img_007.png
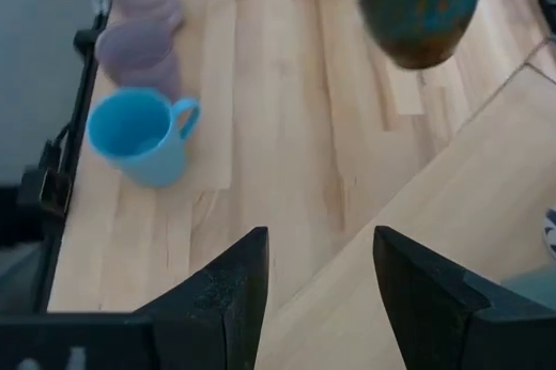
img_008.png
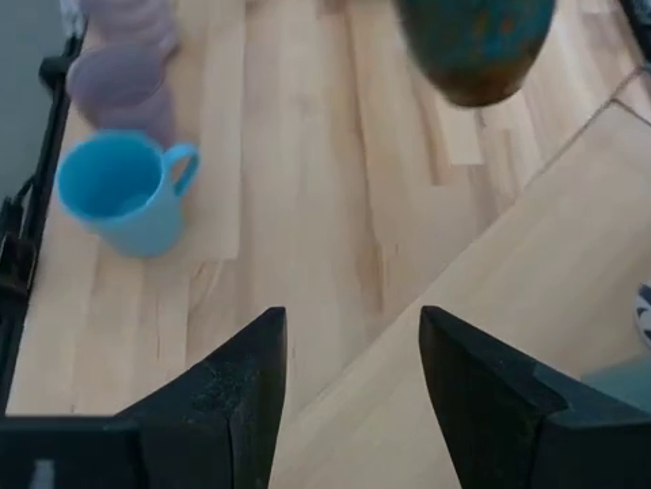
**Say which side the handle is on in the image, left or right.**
left

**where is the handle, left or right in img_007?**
left

